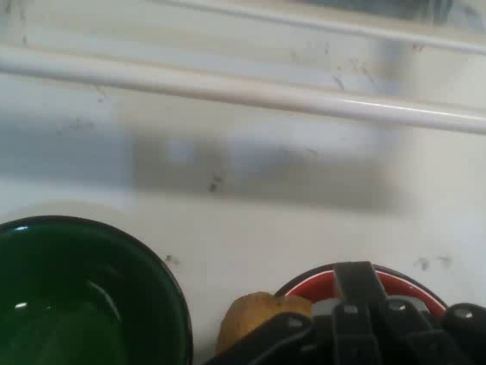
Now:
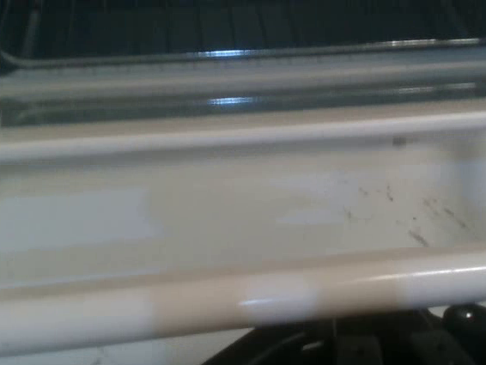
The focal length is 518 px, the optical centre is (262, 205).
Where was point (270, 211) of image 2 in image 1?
[237, 38]
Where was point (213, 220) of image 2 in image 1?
[194, 34]
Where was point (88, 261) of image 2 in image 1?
[99, 38]
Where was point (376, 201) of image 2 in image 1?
[316, 50]
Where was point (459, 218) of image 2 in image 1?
[370, 75]
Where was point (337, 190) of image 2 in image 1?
[289, 36]
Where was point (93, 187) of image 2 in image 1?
out of view
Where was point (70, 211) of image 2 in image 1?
out of view
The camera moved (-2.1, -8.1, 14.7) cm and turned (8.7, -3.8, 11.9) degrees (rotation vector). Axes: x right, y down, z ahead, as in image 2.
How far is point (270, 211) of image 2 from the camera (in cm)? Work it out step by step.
Same point in image 1: (237, 38)
Lens distortion: small
Corrected for the turn = (237, 38) rotated by (-8.7, 3.8, -11.9) degrees = (247, 126)
Disparity in y = 126 - 211 = -85 px
Pixels from centre = 126 - 205 = -79 px
Depth = (focal length · move down - pixels from centre · move ahead) / disparity = (518 · (-8.1) - (-79) · 14.7) / (-85) = (-4195.8 - (-1161.3)) / (-85) = -3034.5 / (-85) = 35.7 cm
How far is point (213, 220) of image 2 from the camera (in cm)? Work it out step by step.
Same point in image 1: (194, 34)
Lens distortion: small
Corrected for the turn = (194, 34) rotated by (-8.7, 3.8, -11.9) degrees = (206, 131)
Disparity in y = 131 - 220 = -89 px
Pixels from centre = 131 - 205 = -74 px
Depth = (focal length · move down - pixels from centre · move ahead) / disparity = (518 · (-8.1) - (-74) · 14.7) / (-89) = (-4195.8 - (-1087.8)) / (-89) = -3108 / (-89) = 34.9 cm
